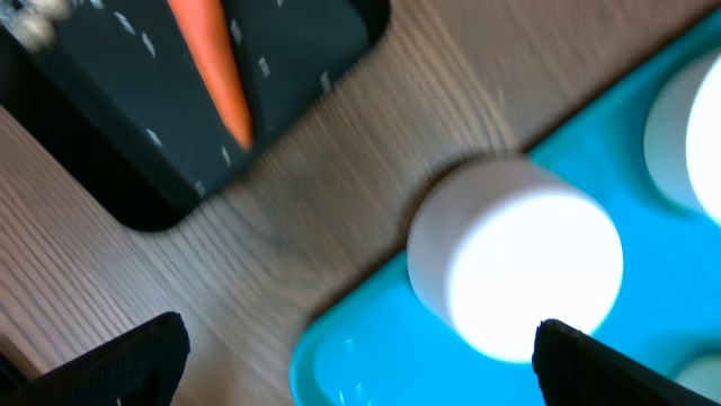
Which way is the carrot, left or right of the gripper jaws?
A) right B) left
B) left
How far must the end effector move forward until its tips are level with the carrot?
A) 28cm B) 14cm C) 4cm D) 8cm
B) 14cm
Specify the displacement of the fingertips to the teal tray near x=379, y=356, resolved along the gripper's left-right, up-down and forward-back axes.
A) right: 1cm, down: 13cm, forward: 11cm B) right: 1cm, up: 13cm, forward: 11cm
A) right: 1cm, down: 13cm, forward: 11cm
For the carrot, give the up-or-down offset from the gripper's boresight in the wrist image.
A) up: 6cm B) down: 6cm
A) up: 6cm
